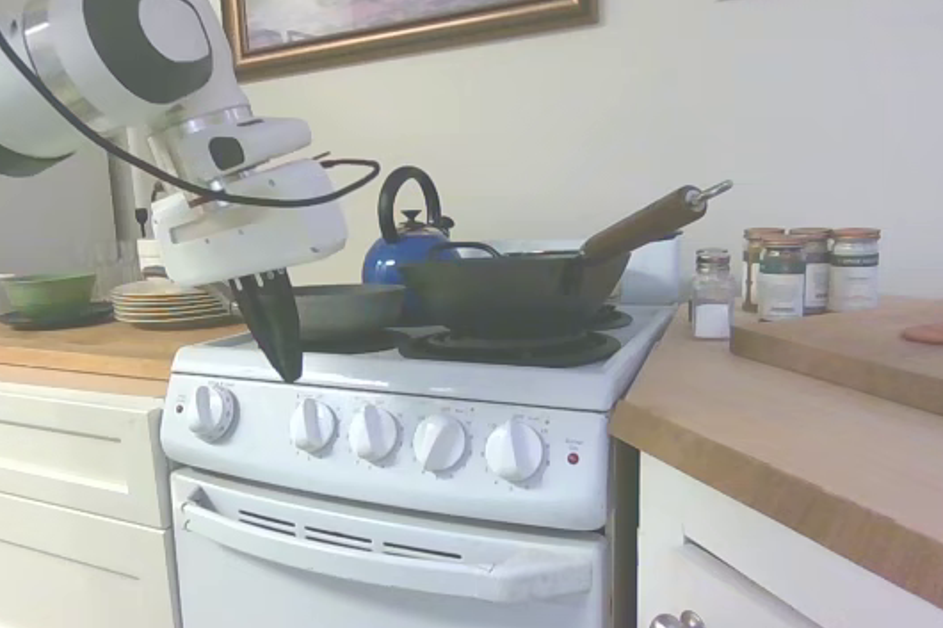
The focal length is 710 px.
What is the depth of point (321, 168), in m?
0.526
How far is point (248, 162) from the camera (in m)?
0.498
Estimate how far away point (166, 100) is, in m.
0.462
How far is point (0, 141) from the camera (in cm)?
46.8
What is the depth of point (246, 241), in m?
0.551
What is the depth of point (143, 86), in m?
0.441
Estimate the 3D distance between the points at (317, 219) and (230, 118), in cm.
10.6
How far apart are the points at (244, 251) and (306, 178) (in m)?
0.086
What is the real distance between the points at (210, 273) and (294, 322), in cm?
8.2
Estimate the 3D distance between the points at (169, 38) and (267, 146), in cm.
9.3
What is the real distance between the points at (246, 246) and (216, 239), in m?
0.035
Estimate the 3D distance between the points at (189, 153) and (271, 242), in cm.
8.7
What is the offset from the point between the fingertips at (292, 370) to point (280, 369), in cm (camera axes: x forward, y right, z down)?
-0.8, -0.9, -0.2
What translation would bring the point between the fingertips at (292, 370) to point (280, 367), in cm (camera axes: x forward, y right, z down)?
-0.8, -0.9, -0.4
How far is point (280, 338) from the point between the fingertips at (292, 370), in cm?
3.8
